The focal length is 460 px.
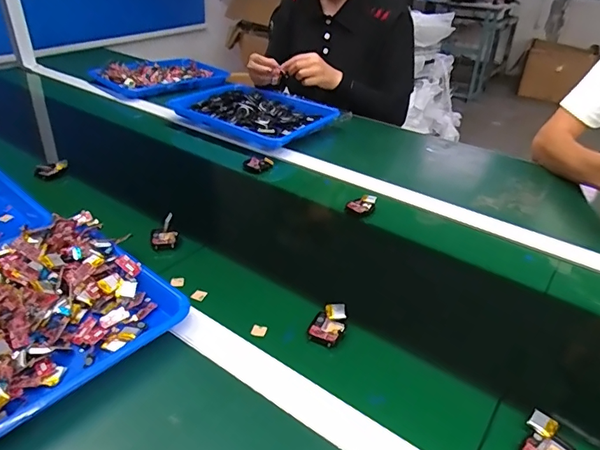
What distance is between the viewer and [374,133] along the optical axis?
96.0cm

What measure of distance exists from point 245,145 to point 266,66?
0.745ft

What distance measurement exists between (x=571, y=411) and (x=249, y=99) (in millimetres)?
962

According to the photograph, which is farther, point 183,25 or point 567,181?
point 183,25

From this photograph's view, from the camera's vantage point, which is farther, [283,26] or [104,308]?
[283,26]

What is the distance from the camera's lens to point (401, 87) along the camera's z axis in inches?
44.12

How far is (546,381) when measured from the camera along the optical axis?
1.005 meters

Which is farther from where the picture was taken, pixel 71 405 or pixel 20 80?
pixel 20 80

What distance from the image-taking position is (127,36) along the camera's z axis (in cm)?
211.5

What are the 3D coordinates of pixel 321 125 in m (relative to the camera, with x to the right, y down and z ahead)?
(0.046, -0.207, 0.961)

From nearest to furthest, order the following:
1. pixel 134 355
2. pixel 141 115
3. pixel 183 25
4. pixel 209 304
pixel 134 355, pixel 209 304, pixel 141 115, pixel 183 25

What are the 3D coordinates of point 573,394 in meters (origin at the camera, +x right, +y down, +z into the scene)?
(0.580, 0.360, 0.978)

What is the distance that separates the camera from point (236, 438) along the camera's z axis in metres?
0.404

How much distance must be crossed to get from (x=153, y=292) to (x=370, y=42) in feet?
2.770

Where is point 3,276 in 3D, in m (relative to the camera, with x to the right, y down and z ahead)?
(-0.334, 0.058, 0.521)

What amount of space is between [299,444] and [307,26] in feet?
3.229

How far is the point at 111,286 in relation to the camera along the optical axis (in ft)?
1.703

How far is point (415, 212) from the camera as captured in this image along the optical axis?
0.728m

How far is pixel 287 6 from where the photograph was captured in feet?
3.811

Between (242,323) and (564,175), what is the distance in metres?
0.650

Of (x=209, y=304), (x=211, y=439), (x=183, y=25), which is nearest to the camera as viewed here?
(x=211, y=439)

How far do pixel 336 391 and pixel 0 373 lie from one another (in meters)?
0.319

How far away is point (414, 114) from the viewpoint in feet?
5.207
